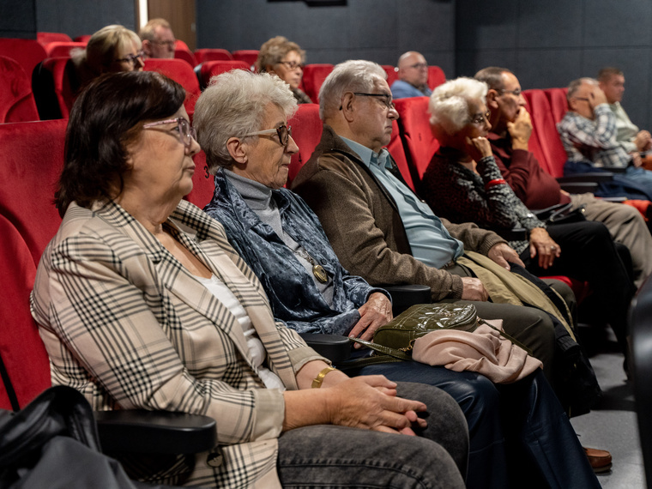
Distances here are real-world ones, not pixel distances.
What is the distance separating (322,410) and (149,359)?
12.7 inches

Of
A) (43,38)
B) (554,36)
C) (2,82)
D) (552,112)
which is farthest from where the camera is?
(554,36)

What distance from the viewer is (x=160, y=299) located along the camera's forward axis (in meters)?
1.18

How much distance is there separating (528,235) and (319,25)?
668 cm

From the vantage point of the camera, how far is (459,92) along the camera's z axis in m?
2.87

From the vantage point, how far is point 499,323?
1.80 meters

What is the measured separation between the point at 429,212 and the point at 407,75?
4106mm

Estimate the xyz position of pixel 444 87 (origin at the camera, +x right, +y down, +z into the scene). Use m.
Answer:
(0.48, -0.63, 2.91)

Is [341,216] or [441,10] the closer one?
[341,216]

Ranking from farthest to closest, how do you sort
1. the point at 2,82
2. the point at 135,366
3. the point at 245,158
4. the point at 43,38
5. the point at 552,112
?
the point at 43,38
the point at 552,112
the point at 2,82
the point at 245,158
the point at 135,366

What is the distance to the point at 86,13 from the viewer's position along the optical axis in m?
7.43

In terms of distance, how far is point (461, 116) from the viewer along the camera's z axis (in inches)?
110

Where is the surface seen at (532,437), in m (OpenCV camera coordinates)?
(0.46, 0.43, 1.60)

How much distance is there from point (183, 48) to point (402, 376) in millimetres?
6238

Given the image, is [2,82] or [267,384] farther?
[2,82]

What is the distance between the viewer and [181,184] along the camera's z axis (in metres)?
1.31

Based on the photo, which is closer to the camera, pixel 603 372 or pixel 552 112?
pixel 603 372

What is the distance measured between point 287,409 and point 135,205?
45 cm

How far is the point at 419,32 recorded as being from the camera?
849cm

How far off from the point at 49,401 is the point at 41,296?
0.32 m

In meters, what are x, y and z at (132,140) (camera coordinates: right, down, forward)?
(-0.33, -0.18, 1.25)

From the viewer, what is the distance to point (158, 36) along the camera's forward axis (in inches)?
233

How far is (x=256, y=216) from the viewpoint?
171 centimetres
